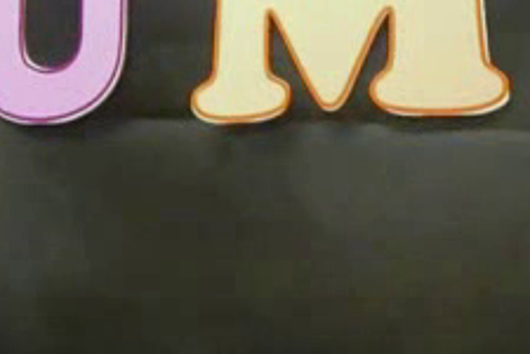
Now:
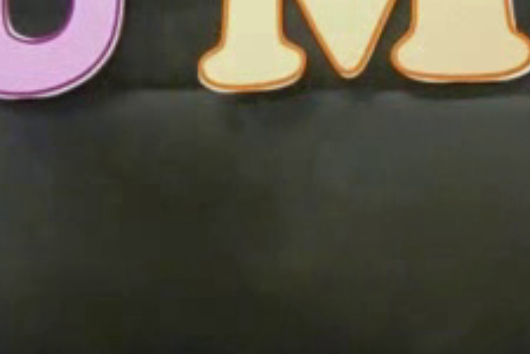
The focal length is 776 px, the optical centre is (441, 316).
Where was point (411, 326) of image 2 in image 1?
[388, 350]
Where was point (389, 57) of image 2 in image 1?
[368, 91]
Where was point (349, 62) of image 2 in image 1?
[331, 95]
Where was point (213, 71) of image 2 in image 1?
[205, 103]
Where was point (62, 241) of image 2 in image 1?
[71, 259]
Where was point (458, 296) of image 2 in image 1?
[433, 321]
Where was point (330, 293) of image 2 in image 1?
[313, 316]
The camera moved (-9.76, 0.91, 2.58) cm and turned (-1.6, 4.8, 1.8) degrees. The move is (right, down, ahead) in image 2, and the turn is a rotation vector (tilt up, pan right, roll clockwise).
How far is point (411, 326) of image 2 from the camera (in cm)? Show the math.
Match in image 1: (388, 350)
Lens distortion: small
With the camera's turn undone = (388, 350) rotated by (1.6, -4.8, -1.8) degrees = (323, 331)
Shift in x = 323 - 411 = -88 px
Pixels from centre = 323 - 441 = -118 px
Depth = (focal length * move right - pixels from centre * move ahead) / shift = (776 * (-9.76) - (-118) * 2.58) / (-88) = (-7573.76 - (-304.44)) / (-88) = -7269.32 / (-88) = 82.6 cm
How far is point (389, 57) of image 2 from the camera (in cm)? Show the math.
Match in image 1: (368, 91)
Lens distortion: too large to triangulate
Estimated depth ≈ 74.8 cm
